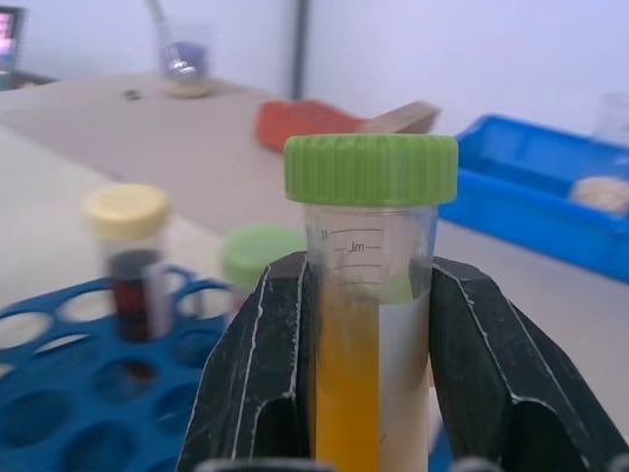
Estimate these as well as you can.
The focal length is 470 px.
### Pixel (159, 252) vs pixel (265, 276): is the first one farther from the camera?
Yes.

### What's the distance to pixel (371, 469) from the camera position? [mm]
92

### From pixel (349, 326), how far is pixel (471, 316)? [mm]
23

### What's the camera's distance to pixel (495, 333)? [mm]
67

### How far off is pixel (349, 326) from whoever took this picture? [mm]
86

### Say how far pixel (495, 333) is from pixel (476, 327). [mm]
3

